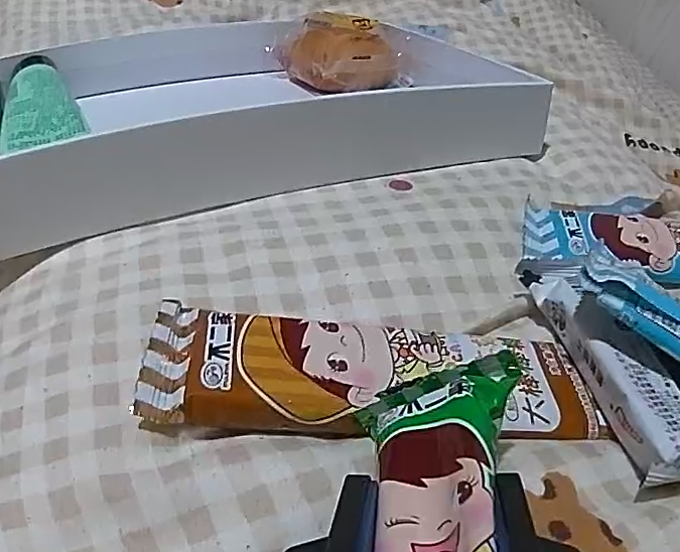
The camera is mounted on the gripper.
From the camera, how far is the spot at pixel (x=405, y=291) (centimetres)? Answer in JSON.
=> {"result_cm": 20.0}
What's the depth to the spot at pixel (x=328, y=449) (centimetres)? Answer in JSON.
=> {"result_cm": 14.4}
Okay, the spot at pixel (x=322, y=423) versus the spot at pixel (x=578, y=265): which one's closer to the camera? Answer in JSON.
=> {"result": "spot at pixel (x=322, y=423)"}
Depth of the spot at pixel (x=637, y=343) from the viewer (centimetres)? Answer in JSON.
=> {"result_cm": 16.6}
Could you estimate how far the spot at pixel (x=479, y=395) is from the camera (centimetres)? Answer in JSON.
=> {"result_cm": 12.7}
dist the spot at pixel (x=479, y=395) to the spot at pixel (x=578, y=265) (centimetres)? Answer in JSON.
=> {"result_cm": 10.1}
